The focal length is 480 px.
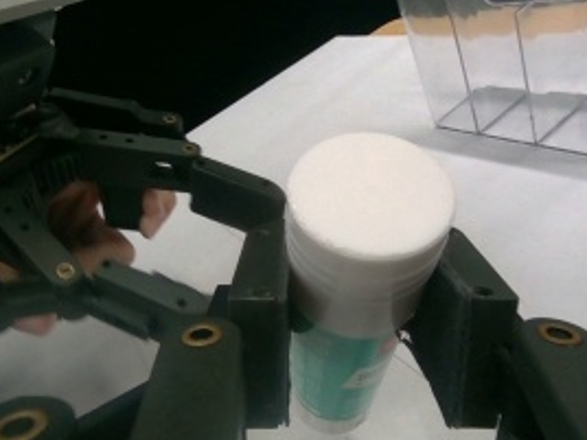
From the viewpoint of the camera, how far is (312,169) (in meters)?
0.081

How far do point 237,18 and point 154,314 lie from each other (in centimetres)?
102.5

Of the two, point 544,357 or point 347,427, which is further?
point 347,427

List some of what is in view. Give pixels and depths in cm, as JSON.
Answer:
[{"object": "glue stick", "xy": [369, 265], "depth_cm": 7.2}]

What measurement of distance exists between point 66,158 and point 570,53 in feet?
0.743

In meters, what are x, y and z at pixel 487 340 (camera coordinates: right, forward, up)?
(0.031, 0.074, -0.019)

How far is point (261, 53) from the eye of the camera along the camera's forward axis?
110.9 cm

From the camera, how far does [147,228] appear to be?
0.709ft

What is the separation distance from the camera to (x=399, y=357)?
0.661 ft

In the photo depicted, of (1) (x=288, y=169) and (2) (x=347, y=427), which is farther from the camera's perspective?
(1) (x=288, y=169)

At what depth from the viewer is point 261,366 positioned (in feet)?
0.247

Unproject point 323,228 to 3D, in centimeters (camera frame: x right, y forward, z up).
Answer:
(0.5, 7.3, -0.1)

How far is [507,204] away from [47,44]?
21.9cm

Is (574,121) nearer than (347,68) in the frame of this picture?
Yes

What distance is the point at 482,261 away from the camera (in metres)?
0.084

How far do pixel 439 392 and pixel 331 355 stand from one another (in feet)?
0.072

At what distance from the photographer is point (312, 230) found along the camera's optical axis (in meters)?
0.073

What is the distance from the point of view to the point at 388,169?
0.266 feet
